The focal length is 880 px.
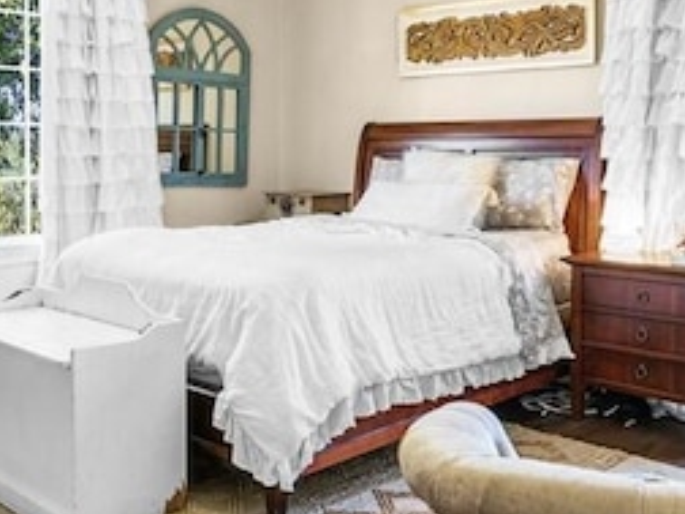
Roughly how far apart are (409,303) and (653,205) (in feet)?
4.99

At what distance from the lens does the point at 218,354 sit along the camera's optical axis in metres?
3.00

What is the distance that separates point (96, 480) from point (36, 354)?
43cm

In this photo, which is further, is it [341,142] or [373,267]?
[341,142]

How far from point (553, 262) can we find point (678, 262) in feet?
1.94

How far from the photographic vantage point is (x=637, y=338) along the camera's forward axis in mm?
3799

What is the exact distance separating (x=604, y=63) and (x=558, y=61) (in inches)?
12.3

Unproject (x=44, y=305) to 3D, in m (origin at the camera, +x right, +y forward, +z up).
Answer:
(-1.19, 3.56, -0.19)

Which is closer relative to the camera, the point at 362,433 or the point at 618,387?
the point at 362,433

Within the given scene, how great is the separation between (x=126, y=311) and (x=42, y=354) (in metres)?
0.40

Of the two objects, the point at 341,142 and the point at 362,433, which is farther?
the point at 341,142

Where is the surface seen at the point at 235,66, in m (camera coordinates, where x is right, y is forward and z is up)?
(-0.70, 5.72, 1.26)

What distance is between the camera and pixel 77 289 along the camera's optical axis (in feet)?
11.2

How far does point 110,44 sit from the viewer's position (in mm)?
4822

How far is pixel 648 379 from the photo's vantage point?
378cm

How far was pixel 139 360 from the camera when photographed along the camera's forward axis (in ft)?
9.32

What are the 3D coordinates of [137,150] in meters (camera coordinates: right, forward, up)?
(-1.16, 4.98, 0.61)

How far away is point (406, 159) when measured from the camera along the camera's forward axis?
191 inches

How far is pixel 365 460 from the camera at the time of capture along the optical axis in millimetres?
3536

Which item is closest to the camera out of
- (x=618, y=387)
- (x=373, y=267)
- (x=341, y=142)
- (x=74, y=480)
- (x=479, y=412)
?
(x=479, y=412)

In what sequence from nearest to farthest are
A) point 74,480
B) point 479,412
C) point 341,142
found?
1. point 479,412
2. point 74,480
3. point 341,142

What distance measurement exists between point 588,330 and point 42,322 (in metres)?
2.30

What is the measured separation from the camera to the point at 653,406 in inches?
166
